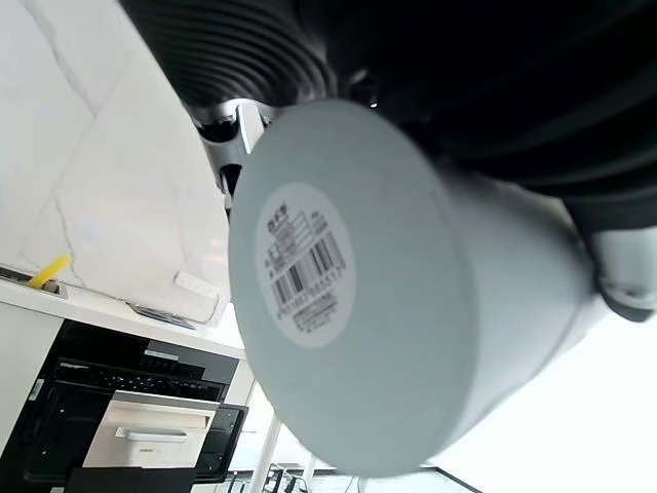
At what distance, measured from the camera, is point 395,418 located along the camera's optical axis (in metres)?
0.067

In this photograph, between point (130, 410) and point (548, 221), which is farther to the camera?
point (130, 410)

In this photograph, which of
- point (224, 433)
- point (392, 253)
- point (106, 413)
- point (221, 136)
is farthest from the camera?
point (224, 433)

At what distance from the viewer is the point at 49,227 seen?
1.239 metres

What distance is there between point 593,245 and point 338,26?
0.078m

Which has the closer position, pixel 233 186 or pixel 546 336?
pixel 546 336

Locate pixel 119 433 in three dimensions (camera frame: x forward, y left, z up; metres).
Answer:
(0.780, 0.531, -0.418)

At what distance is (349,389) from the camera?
7.4 cm

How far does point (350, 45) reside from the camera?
0.061m

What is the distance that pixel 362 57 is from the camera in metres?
0.061

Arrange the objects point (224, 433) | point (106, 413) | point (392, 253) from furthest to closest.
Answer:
point (224, 433) → point (106, 413) → point (392, 253)

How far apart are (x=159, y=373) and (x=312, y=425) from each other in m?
1.129

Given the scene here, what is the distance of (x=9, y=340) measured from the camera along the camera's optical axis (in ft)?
2.594

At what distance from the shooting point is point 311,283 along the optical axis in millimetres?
78

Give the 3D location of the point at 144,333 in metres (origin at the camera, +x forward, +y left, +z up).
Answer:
(0.972, 0.585, -0.212)

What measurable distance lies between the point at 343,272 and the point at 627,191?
0.188 feet

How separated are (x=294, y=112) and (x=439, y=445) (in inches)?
3.02

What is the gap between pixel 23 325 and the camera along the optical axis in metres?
0.806

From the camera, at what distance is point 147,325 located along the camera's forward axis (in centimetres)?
97.7

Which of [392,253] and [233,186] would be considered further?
[233,186]

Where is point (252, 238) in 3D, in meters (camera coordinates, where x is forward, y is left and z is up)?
(0.091, 0.024, 0.007)

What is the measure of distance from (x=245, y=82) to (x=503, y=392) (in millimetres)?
97
